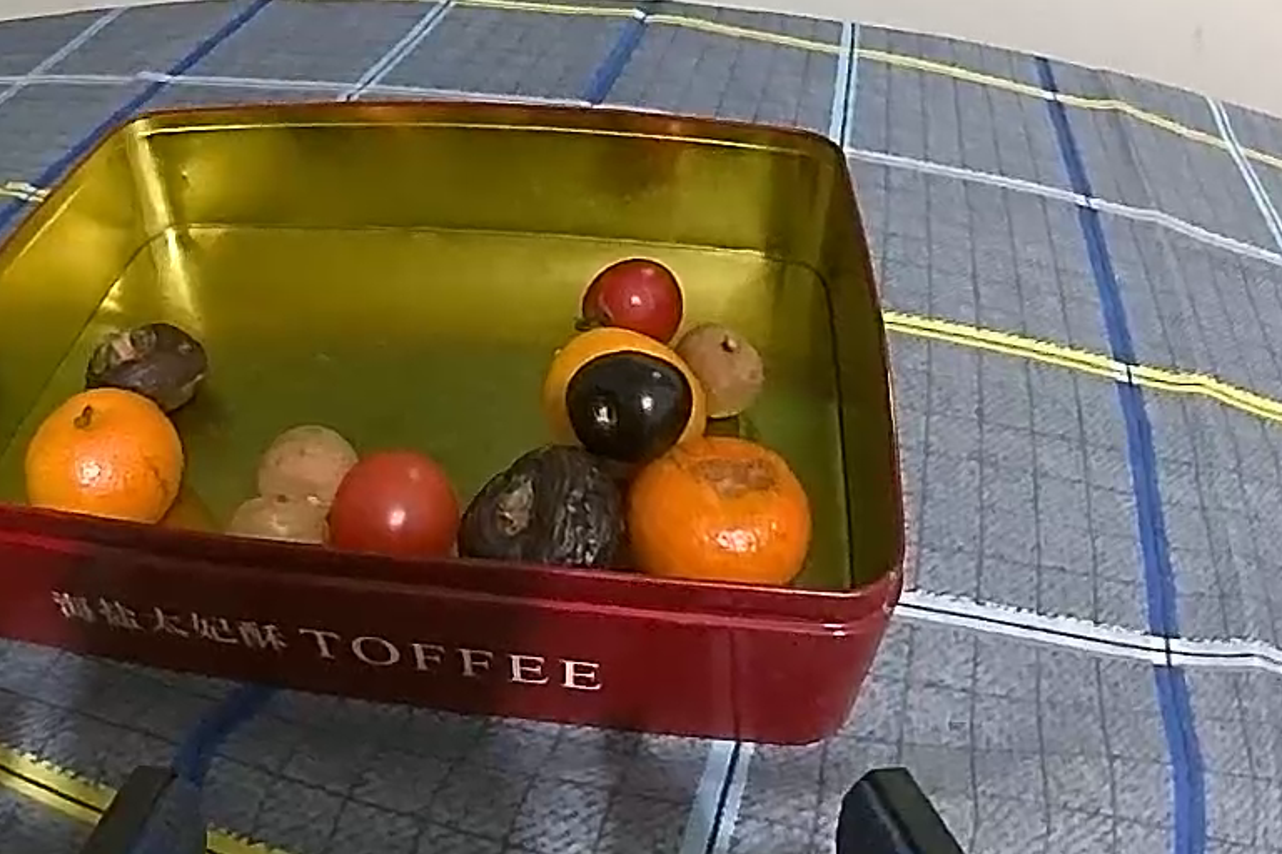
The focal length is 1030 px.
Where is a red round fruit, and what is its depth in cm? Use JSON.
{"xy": [401, 504], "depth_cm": 22.2}
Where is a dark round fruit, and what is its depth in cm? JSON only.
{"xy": [631, 407], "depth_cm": 21.6}
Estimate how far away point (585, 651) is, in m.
0.193
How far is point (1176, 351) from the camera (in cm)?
29.3
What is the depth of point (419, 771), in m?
0.207
